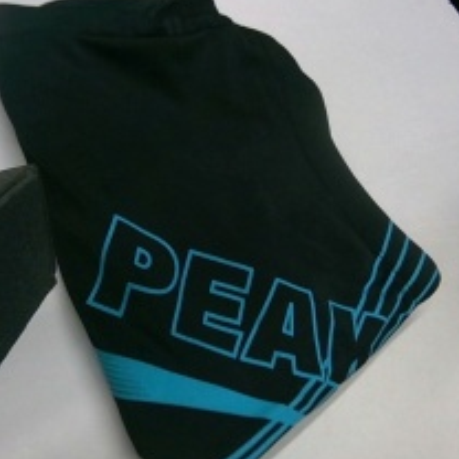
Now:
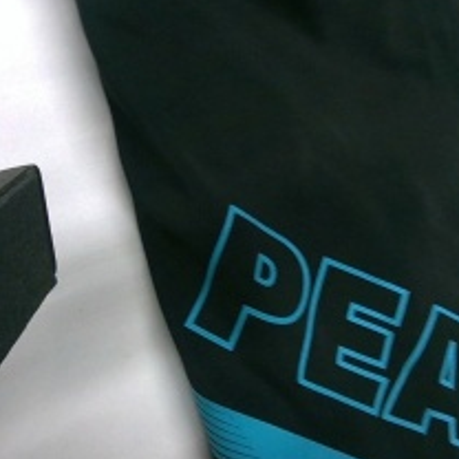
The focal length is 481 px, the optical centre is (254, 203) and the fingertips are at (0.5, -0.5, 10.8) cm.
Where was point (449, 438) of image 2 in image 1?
[291, 370]
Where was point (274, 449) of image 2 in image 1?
[156, 382]
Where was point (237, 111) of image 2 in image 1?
[117, 151]
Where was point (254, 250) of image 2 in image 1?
[134, 244]
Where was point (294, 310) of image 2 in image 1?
[168, 284]
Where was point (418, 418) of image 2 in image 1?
[268, 357]
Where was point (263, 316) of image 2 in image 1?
[143, 289]
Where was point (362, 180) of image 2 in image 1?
[217, 194]
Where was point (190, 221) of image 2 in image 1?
[86, 228]
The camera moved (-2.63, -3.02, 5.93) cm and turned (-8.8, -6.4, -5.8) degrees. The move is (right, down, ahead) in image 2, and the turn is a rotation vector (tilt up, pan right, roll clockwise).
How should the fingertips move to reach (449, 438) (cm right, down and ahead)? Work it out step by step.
Match in image 1: (291, 370)
Lens distortion: small
Corrected for the turn = (291, 370) rotated by (8.8, 6.4, 5.8) degrees = (330, 298)
Disparity in y = 298 − 438 = -140 px
Pixels from centre = 298 − 203 = 95 px
Depth = (focal length × move down − pixels from centre × move ahead) / disparity = (481 × (-3.02) − 95 × 5.93) / (-140) = (-1452.62 − 563.35) / (-140) = -2015.97 / (-140) = 14.4 cm
Right of the camera = (x − centre x) × depth / focal length = (449 − 254) × 14.4 / 481 = 5.8 cm
Down from the camera = (y − centre y) × depth / focal length = (438 − 203) × 14.4 / 481 = 7.0 cm
From the fingertips = (right, down, depth) − fingertips = (5.8, 7.0, 14.4) − (0.5, -0.5, 10.8) = (5.3, 7.5, 3.6) cm
Between the fingers? no
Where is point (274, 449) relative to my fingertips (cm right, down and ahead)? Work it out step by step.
Match in image 1: (156, 382)
Lens distortion: small
Corrected for the turn = (156, 382) rotated by (8.8, 6.4, 5.8) degrees = (201, 292)
Disparity in y = 292 − 449 = -157 px
Pixels from centre = 292 − 203 = 89 px
Depth = (focal length × move down − pixels from centre × move ahead) / disparity = (481 × (-3.02) − 89 × 5.93) / (-157) = (-1452.62 − 527.77) / (-157) = -1980.39 / (-157) = 12.6 cm
Right of the camera = (x − centre x) × depth / focal length = (274 − 254) × 12.6 / 481 = 0.5 cm
Down from the camera = (y − centre y) × depth / focal length = (449 − 203) × 12.6 / 481 = 6.4 cm
From the fingertips = (right, down, depth) − fingertips = (0.5, 6.4, 12.6) − (0.5, -0.5, 10.8) = (0.0, 6.9, 1.8) cm
Between the fingers? no
